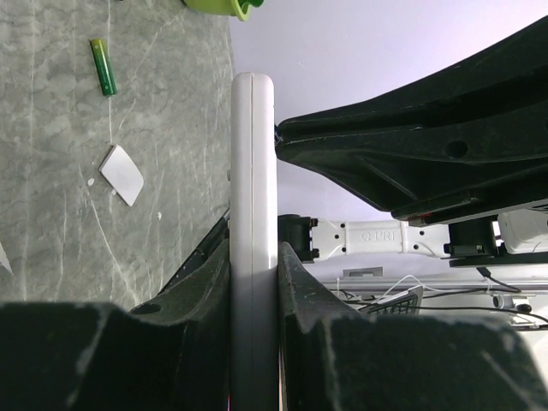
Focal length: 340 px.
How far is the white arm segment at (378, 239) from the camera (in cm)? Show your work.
Actual size ≈ 19.2 cm
Edge pixels: (312, 239), (449, 239)
Size in pixels = 449 - 312 = 137 px
Distance from the camera = focal length × actual size / size in pixels = 340 × 19.2 / 137 = 47.6 cm
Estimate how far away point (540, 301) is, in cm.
77.5
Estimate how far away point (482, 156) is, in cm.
12.9
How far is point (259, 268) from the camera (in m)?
0.108
